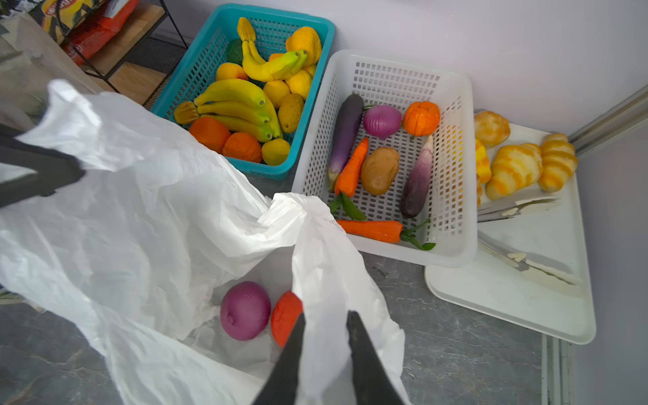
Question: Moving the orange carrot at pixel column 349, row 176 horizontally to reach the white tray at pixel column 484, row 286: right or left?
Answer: right

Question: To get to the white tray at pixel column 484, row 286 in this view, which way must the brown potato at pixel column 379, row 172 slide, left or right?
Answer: right

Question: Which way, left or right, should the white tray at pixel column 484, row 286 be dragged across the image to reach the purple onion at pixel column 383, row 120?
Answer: left

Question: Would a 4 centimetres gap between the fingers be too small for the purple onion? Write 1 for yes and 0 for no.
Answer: 1

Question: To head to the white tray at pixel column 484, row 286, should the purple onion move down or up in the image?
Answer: down

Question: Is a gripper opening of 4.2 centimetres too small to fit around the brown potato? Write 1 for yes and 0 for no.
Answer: 1

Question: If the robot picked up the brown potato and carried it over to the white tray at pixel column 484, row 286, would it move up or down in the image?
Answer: down

